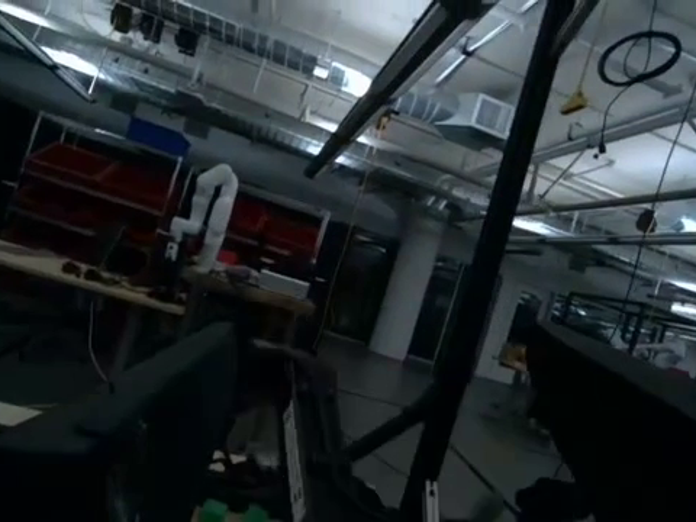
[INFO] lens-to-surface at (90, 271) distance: 2.73 m.
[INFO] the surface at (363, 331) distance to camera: 5.26 m.
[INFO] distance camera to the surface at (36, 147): 3.53 m.
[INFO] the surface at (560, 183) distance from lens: 4.77 m.
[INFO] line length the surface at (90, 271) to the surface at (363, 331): 3.13 m.
